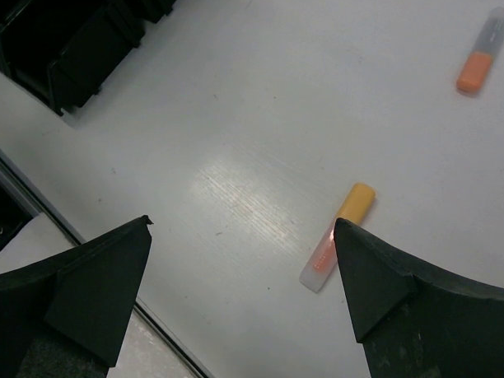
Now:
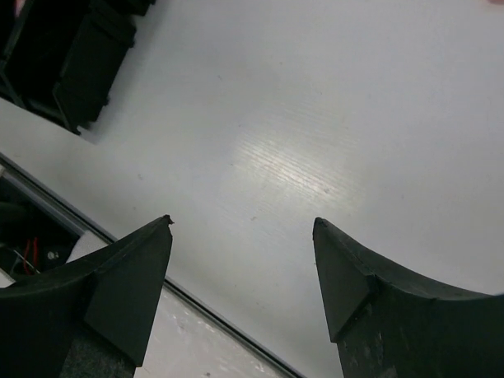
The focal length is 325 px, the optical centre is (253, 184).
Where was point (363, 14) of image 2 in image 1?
[355, 73]
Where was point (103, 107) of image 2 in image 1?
[92, 96]
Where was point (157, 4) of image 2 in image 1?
[171, 16]
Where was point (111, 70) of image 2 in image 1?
[111, 63]
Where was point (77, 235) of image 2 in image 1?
[30, 215]
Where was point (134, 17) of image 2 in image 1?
[146, 22]
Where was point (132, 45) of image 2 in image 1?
[137, 46]
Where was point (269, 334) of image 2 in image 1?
[209, 352]
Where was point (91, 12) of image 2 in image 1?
[108, 6]
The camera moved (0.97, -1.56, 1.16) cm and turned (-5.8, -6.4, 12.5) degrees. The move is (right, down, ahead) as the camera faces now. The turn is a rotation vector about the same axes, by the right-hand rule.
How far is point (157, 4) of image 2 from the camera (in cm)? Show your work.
In image 1: (171, 16)
Lens distortion: small
Without the rotation = (171, 16) rotated by (5.8, 6.4, -12.5) degrees = (166, -3)
Shift in x = 166 - 157 = 9 px, too small to triangulate
Depth by eye ≈ 45.0 cm
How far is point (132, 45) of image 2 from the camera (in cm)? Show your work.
In image 1: (137, 46)
Lens distortion: small
Without the rotation = (137, 46) rotated by (5.8, 6.4, -12.5) degrees = (142, 37)
Shift in x = 142 - 132 = 10 px
Pixels from centre = 142 - 253 = -111 px
Depth = (focal length * move right - pixels from centre * move ahead) / shift = (325 * 0.97 - (-111) * 1.16) / 10 = (315.25 - (-128.76)) / 10 = 444.01 / 10 = 44.4 cm
